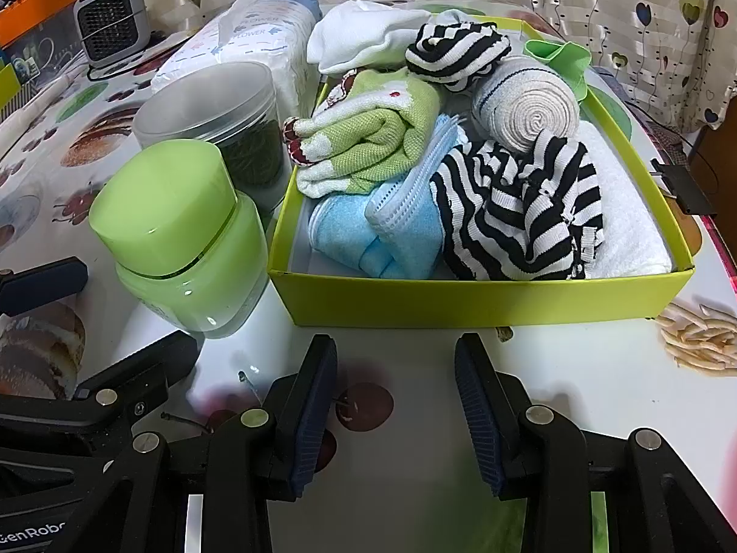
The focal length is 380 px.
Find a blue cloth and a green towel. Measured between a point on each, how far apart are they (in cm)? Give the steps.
Blue cloth: at (386, 232), depth ≈ 11.7 cm
Green towel: at (372, 136), depth ≈ 11.8 cm
Offset in the image plane ≈ 3.2 cm
Depth offset = 11.8 - 11.7 = 0.1 cm
Total distance = √(offset in the image plane² + depth offset²) = √(3.2² + 0.1²) = 3.2 cm
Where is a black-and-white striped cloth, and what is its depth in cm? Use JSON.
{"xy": [517, 216], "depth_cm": 12.5}
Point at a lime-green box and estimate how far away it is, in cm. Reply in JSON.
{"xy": [319, 301], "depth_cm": 11.9}
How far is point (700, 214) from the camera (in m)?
0.167
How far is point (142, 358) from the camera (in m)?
0.098
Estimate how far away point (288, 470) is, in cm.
6.6
